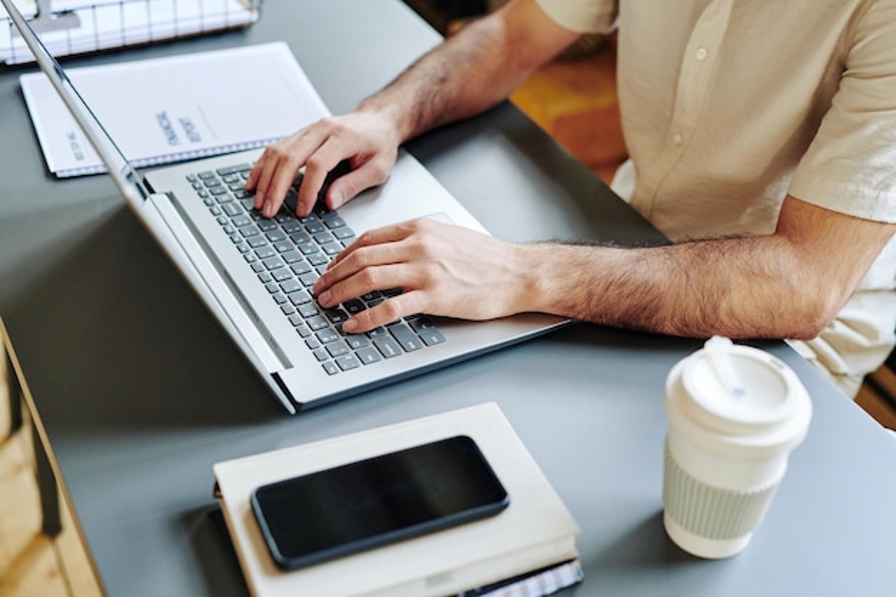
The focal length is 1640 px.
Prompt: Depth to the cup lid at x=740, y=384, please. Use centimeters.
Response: 98.3 cm

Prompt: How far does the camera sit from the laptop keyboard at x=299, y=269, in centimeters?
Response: 126.0 cm

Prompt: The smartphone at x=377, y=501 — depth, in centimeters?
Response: 102.9 cm

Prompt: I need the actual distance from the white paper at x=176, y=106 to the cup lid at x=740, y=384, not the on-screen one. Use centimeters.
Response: 68.3 cm

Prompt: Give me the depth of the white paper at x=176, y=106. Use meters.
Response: 1.475 m

